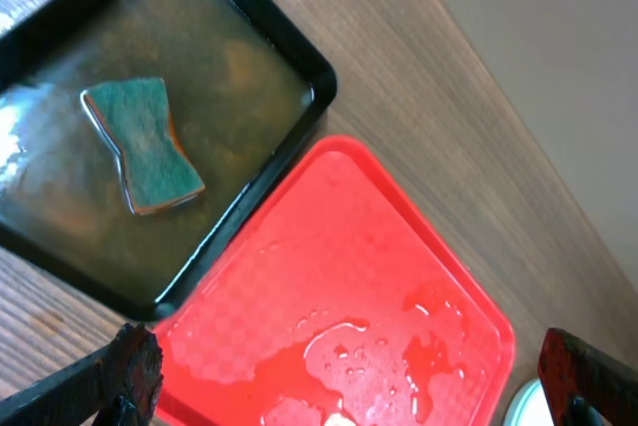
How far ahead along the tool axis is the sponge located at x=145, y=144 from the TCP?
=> 200 mm forward.
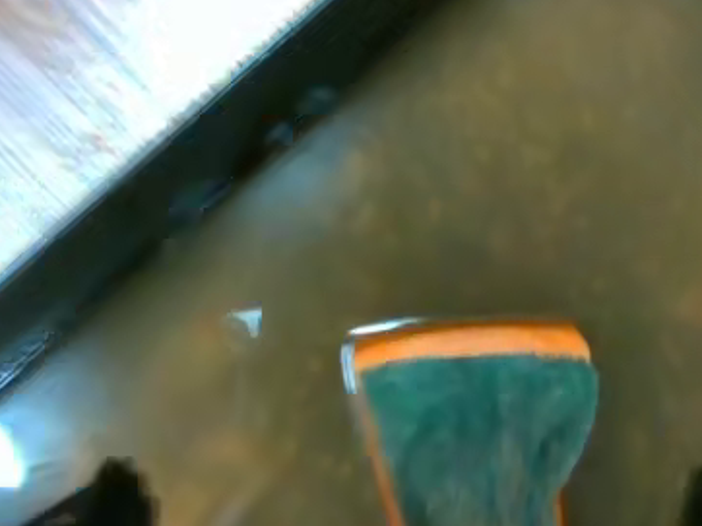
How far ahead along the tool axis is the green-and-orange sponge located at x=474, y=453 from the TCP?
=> 31 mm forward.
